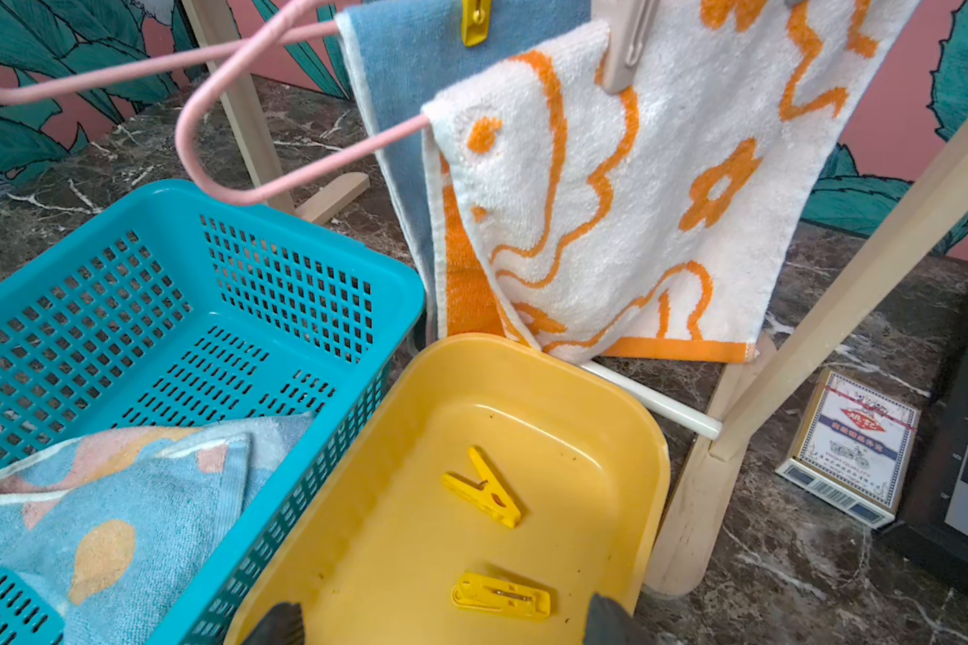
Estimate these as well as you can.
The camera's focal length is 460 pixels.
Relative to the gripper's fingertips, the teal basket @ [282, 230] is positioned 0.109m to the left, 0.019m up and 0.259m forward.
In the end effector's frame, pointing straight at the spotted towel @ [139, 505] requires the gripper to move down.
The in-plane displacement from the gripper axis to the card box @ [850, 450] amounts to 0.267m to the right and 0.097m down.
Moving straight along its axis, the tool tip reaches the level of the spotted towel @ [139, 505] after 0.139m.
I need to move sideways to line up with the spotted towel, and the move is 0.173m to the left.
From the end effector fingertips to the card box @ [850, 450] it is 0.339m.
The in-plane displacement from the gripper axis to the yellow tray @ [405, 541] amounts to 0.022m to the left and 0.143m down.
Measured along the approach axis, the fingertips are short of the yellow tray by 0.155m.
